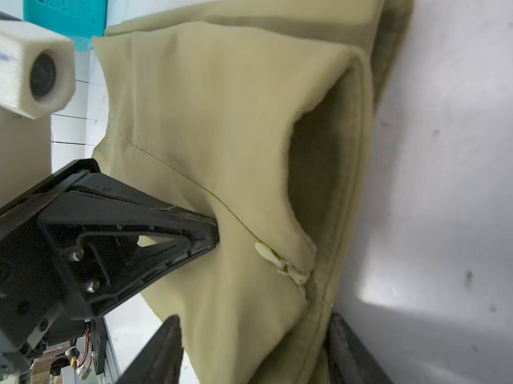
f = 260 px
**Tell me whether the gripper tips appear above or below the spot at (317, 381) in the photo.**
The gripper tips appear above the spot at (317, 381) in the photo.

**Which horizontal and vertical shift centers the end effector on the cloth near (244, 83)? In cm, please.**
Correction is 0.4 cm to the left and 7.4 cm up.

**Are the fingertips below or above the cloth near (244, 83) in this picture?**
The fingertips appear below the cloth near (244, 83) in the picture.

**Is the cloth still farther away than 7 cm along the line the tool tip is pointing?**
no

